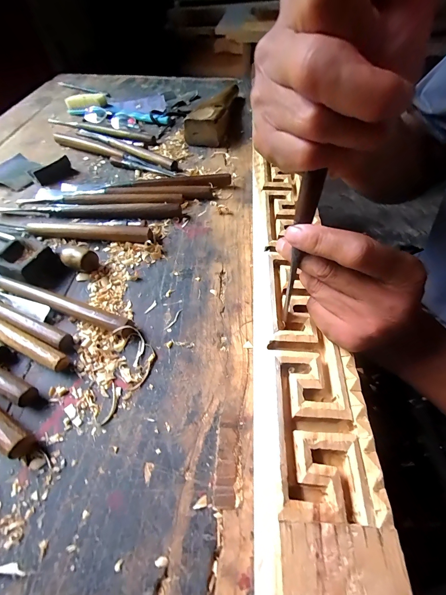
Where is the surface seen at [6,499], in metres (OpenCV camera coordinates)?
(-0.154, 0.144, 0.189)

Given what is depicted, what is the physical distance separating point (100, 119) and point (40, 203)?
29.4cm

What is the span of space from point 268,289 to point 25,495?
0.254 m

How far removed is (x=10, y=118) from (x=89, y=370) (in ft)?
2.130

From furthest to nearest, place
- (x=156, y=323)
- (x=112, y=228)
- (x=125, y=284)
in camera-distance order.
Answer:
1. (x=112, y=228)
2. (x=125, y=284)
3. (x=156, y=323)

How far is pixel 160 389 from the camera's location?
0.236 metres

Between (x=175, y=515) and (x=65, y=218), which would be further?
(x=65, y=218)

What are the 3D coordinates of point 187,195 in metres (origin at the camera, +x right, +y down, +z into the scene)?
(-0.051, -0.148, 0.404)

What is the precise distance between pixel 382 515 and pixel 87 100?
80.6cm

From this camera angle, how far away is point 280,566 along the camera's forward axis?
0.469 feet

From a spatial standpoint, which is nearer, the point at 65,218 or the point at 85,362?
the point at 85,362

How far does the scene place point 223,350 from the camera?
258 millimetres

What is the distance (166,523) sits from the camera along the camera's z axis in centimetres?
17.8

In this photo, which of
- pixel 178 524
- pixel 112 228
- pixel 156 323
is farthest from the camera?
pixel 112 228

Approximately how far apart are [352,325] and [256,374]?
90mm

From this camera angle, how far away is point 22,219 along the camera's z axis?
1.263ft

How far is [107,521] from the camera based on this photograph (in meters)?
0.180

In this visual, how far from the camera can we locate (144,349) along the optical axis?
26.0cm

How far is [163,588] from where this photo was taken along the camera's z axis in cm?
16.1

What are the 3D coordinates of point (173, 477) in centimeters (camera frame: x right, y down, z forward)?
(-3.6, 13.3, 19.5)

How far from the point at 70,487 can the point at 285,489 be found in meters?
0.153

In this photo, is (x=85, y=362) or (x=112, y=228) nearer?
(x=85, y=362)

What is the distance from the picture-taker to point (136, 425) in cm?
21.8
